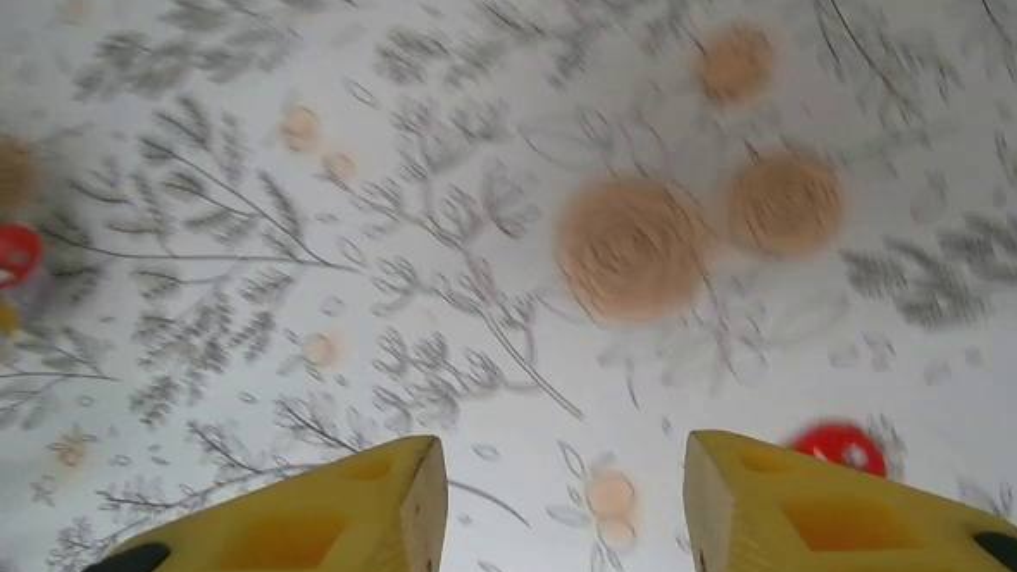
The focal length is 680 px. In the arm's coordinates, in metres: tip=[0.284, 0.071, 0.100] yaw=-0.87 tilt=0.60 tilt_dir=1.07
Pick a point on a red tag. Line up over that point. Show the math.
Red tag: at (840, 443)
Spot straight below the gripper: (642, 378)
Error right in the image ≈ 0.048 m
Error up in the image ≈ -0.016 m
Image right, in the arm's axes = (cos(yaw), sin(yaw)) = (cos(-0.87), sin(-0.87)) = (0.645, -0.764)
Image up, in the arm's axes = (-sin(yaw), cos(yaw)) = (0.764, 0.645)
Move = error right * image right + error up * image up = 0.048 * (0.645, -0.764) + (-0.016) * (0.764, 0.645) = (0.019, -0.047) m
New position = tip + move = (0.284, 0.071) + (0.019, -0.047) = (0.303, 0.024) m
Length of the move = sqrt(0.019^2 + (-0.047)^2) = 0.051 m
Lined up to begin with (within 0.02 m)? 0.051 >= 0.02, so no
